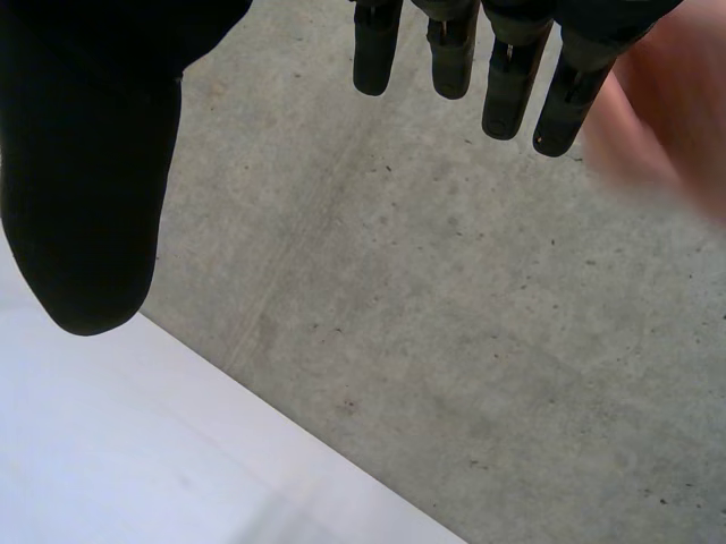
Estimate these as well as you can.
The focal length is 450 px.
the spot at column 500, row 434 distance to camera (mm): 653
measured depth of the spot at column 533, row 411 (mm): 643
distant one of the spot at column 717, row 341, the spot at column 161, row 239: spot at column 161, row 239
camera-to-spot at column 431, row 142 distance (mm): 676
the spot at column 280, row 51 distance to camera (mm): 730
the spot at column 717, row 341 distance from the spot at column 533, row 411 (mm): 258
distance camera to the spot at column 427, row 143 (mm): 678
